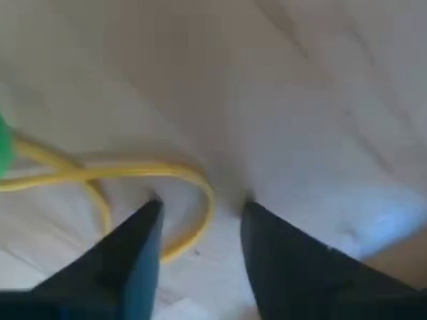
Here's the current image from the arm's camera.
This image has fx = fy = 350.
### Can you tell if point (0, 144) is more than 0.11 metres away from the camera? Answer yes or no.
no

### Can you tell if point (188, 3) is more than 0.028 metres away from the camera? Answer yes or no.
yes

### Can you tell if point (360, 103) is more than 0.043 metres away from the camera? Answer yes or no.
yes

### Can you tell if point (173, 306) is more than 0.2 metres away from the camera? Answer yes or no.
no

